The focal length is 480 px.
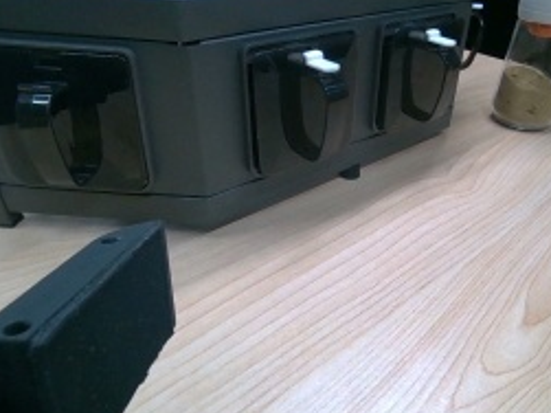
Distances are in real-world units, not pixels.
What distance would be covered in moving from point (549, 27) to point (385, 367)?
412 mm

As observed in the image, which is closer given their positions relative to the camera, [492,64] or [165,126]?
[165,126]

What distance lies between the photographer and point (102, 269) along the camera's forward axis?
8.0cm

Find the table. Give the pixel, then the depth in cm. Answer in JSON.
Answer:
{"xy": [514, 214], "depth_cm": 37.2}

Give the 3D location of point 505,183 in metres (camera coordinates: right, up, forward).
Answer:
(0.212, 0.021, 0.415)

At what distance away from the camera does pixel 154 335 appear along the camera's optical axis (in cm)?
9.4

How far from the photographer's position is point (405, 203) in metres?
0.390

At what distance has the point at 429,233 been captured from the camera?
1.150 feet

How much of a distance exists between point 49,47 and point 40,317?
10.46 inches

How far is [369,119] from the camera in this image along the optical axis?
41.4 cm

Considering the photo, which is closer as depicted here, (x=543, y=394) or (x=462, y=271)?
(x=543, y=394)

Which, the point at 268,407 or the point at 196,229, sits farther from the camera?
the point at 196,229

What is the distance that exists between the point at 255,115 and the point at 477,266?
0.185 metres

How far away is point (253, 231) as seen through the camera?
1.180 feet

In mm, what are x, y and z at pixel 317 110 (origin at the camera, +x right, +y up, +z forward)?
(29, 65, 325)

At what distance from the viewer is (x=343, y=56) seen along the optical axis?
346 mm

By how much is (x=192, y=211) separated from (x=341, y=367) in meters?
0.161

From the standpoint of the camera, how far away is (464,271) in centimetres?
31.3
